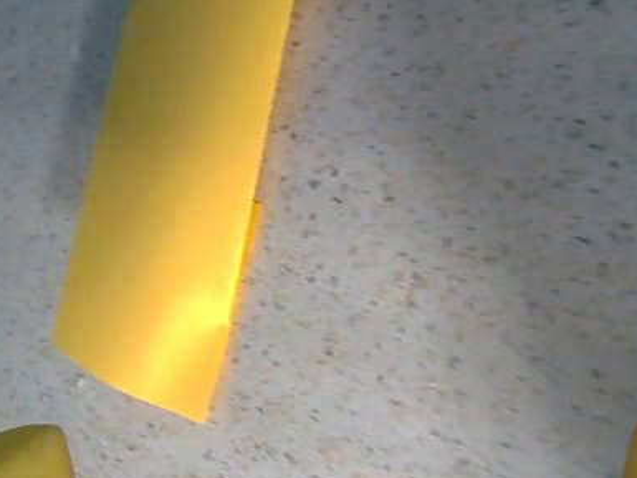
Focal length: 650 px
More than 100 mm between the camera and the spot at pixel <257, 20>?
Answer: Yes
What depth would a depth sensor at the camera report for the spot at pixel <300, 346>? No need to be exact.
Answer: 241 mm or so.
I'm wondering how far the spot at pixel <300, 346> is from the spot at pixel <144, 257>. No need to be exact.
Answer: I get 76 mm.
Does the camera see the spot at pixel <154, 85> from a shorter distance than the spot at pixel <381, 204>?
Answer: No
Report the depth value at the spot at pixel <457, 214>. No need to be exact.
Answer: I'd estimate 206 mm.
